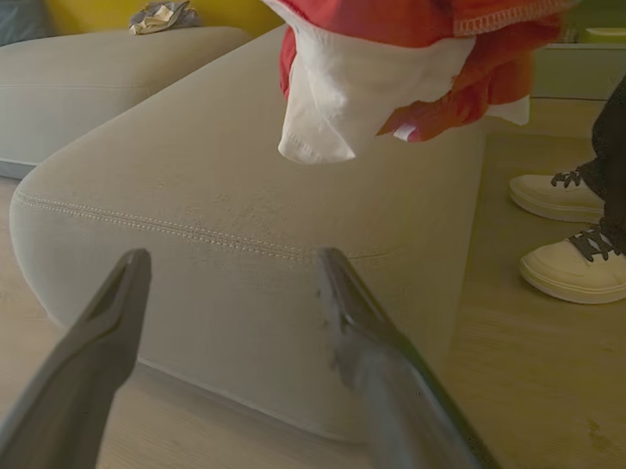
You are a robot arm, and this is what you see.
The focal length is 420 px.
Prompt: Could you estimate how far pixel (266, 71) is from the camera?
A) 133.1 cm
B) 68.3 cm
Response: B

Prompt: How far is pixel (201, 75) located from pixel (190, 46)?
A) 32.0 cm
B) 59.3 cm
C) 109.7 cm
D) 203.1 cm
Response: A

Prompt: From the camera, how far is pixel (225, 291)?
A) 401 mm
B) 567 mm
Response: A

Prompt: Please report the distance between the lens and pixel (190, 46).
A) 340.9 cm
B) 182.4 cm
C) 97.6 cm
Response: C

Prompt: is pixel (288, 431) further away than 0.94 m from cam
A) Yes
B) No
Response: B

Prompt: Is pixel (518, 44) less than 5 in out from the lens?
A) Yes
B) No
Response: B

